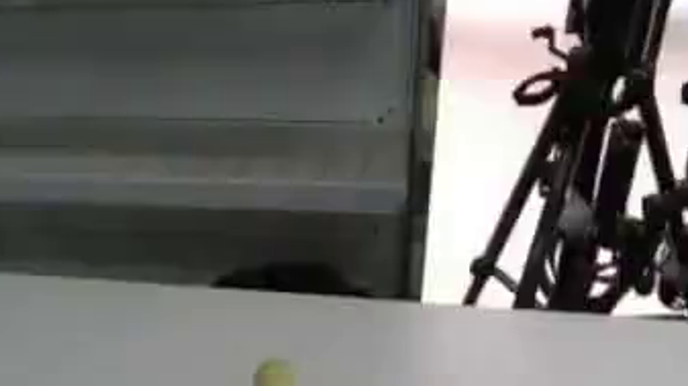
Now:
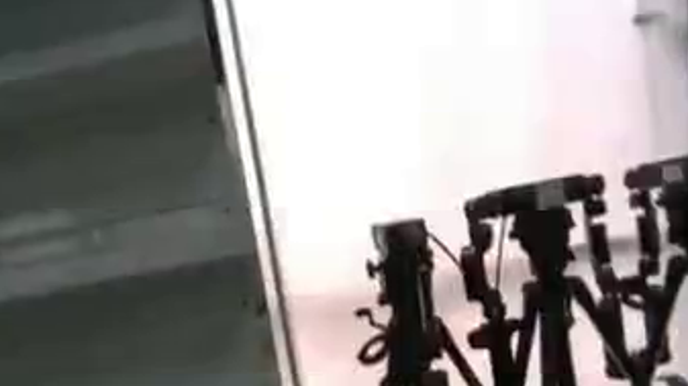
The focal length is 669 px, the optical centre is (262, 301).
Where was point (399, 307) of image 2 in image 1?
[598, 31]
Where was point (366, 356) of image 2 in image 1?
[524, 94]
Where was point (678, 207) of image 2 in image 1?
out of view
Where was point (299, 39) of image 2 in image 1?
out of view
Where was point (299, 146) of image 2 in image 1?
out of view
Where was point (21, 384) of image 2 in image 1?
[108, 55]
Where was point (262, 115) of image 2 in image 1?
out of view
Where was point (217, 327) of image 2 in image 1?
[349, 24]
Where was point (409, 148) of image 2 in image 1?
out of view
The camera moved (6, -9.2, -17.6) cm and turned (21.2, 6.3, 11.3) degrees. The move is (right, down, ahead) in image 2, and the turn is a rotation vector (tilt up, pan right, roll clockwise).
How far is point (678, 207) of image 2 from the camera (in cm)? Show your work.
Match in image 1: out of view, so can't triangulate
Depth by eye ≈ 121.6 cm
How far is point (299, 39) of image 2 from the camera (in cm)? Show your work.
Match in image 1: out of view, so can't triangulate
Depth by eye ≈ 159.4 cm
